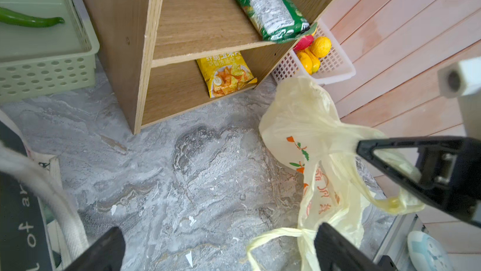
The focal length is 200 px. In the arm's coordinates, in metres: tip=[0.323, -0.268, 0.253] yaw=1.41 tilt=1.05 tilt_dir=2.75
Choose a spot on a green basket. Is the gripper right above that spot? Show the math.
Green basket: at (17, 63)
Going straight down, the gripper lands at: (154, 245)
Error right in the picture ≈ -0.201 m
Error up in the picture ≈ 0.178 m
Picture right, in the arm's axes = (cos(yaw), sin(yaw)) = (cos(1.41), sin(1.41)) = (0.160, 0.987)
Picture up, in the arm's axes = (-sin(yaw), cos(yaw)) = (-0.987, 0.160)
Move = error right × picture right + error up × picture up = -0.201 × (0.160, 0.987) + 0.178 × (-0.987, 0.160) = (-0.208, -0.170) m
New position = tip + move = (0.323, -0.268) + (-0.208, -0.170) = (0.115, -0.438) m
Distance to move = √((-0.208)² + (-0.170)²) = 0.269 m
Lined up (within 0.02 m)? 0.269 ≥ 0.02, so no
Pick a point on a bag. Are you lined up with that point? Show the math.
Bag: at (311, 142)
Going straight down, the gripper lands at: (154, 245)
Error right in the picture ≈ 0.186 m
Error up in the picture ≈ 0.119 m
Picture right, in the arm's axes = (cos(yaw), sin(yaw)) = (cos(1.41), sin(1.41)) = (0.160, 0.987)
Picture up, in the arm's axes = (-sin(yaw), cos(yaw)) = (-0.987, 0.160)
Move = error right × picture right + error up × picture up = 0.186 × (0.160, 0.987) + 0.119 × (-0.987, 0.160) = (-0.088, 0.203) m
New position = tip + move = (0.323, -0.268) + (-0.088, 0.203) = (0.235, -0.065) m
Distance to move = √((-0.088)² + 0.203²) = 0.221 m
Lined up (within 0.02 m)? 0.221 ≥ 0.02, so no
